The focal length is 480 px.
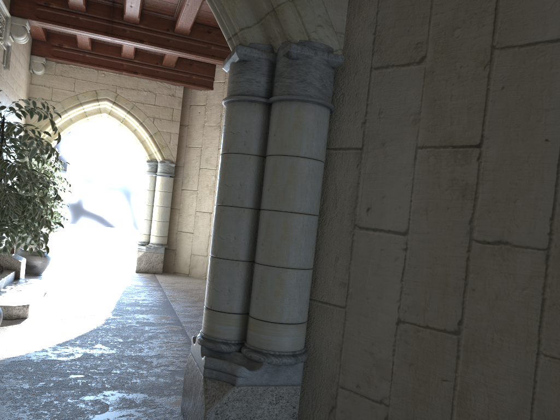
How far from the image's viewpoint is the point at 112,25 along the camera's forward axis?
5.65 metres

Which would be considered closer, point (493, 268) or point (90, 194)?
point (493, 268)

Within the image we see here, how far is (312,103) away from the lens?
2003 mm

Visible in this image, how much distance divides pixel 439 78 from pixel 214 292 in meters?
1.27

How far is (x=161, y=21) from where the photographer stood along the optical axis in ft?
19.1

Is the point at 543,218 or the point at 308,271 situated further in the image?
the point at 308,271

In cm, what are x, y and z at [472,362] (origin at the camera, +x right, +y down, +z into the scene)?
(67, 46, 170)

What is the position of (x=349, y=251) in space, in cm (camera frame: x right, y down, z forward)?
(30, 8, 207)

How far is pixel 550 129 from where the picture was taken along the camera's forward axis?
61.8 inches

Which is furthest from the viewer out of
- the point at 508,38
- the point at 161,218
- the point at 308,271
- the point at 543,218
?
the point at 161,218

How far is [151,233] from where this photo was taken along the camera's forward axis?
24.8 feet

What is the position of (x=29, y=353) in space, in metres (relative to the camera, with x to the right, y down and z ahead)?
(-1.60, 0.77, 3.10)

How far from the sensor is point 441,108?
1827mm

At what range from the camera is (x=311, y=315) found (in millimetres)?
2184

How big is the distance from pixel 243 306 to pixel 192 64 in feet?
20.2

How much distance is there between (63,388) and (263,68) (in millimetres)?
1956

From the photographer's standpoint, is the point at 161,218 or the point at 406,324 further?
the point at 161,218

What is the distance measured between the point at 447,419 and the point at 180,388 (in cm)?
158

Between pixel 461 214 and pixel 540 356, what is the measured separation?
1.76 feet

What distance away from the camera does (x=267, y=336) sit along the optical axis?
202cm

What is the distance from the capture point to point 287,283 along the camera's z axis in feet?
6.61

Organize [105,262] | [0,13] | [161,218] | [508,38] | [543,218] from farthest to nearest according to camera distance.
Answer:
[105,262] → [161,218] → [0,13] → [508,38] → [543,218]

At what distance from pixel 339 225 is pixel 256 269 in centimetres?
41
